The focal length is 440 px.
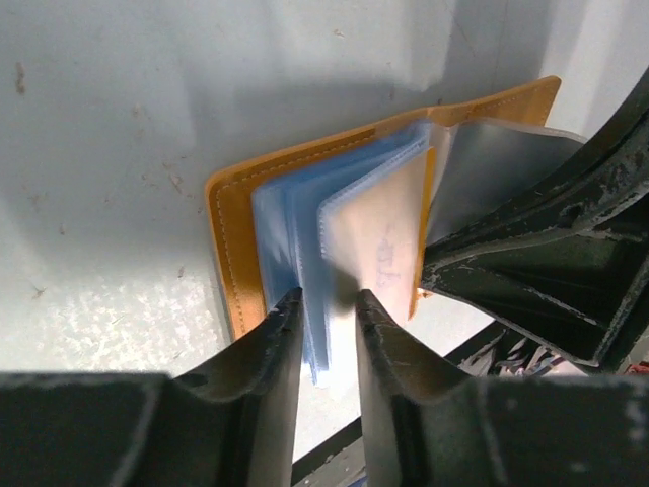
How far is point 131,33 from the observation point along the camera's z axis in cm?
9.2

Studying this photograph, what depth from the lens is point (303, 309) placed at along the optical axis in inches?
5.56

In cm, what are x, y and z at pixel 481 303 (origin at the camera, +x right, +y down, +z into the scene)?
(6.6, 2.5, 18.1)

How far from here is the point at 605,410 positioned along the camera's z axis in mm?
32

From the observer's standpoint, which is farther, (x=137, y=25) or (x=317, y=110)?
(x=317, y=110)

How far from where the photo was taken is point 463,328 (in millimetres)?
288

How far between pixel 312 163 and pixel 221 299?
0.054 meters

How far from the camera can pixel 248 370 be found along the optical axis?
0.080 m

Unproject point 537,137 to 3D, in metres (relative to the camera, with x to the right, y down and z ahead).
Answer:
(0.079, -0.039, 0.160)

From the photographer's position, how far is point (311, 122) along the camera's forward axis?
130mm

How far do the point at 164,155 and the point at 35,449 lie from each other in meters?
0.088

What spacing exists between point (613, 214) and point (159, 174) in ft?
0.398

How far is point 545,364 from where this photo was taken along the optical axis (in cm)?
41.8

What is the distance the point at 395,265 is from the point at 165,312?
0.264ft

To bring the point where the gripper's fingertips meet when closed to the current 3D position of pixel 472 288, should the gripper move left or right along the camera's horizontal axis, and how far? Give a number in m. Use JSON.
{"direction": "right", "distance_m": 0.059}

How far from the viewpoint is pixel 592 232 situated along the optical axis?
0.126 meters

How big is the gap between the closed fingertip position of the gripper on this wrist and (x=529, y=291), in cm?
7.6

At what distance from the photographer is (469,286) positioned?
0.179m

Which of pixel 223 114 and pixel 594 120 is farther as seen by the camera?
pixel 594 120

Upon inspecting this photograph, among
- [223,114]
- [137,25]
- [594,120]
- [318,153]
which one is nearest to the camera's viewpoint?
[137,25]

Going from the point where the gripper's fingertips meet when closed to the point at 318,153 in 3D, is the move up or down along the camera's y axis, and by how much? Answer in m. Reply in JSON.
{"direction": "up", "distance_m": 0.047}

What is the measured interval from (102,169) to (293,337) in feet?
0.197

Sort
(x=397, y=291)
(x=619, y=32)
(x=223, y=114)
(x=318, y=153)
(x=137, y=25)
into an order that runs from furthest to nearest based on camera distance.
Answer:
(x=619, y=32) → (x=397, y=291) → (x=318, y=153) → (x=223, y=114) → (x=137, y=25)

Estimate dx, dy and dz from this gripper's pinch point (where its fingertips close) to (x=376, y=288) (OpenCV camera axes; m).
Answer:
(0.017, -0.003, 0.008)

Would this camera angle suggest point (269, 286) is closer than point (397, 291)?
Yes

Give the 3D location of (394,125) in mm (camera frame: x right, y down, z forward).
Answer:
(24, -40, 148)

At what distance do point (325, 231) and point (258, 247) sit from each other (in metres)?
0.025
